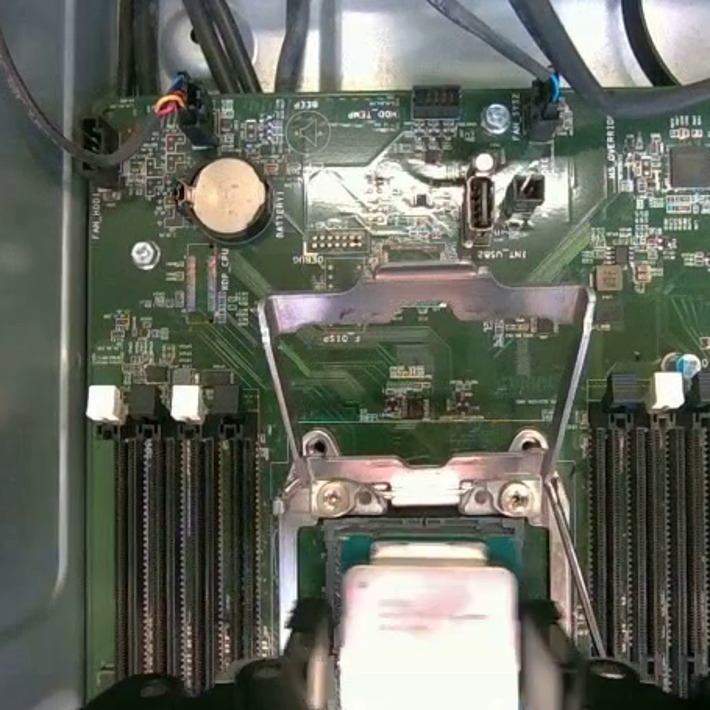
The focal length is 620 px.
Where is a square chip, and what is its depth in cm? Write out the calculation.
Location: (690, 163)
Edge pixels: (692, 145), (692, 188)
Size in the image = 188 − 145 = 43 px
Physical size ≈ 1.1 cm
Distance = focal length × physical size / size in the image = 620 × 1.1 / 43 = 15.9 cm
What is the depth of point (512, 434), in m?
0.163
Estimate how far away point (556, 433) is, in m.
0.162
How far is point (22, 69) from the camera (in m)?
0.142
